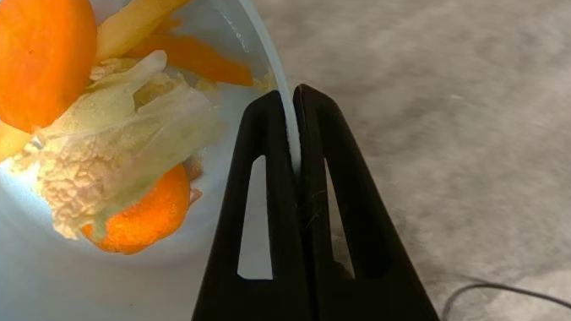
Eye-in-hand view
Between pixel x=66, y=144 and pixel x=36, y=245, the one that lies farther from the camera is pixel x=36, y=245.
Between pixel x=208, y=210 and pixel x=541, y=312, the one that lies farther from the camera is pixel x=541, y=312.
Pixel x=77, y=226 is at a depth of 142mm.
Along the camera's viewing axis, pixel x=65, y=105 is 136mm out.
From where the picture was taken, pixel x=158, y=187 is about 143mm away.
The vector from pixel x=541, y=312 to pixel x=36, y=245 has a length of 939mm.
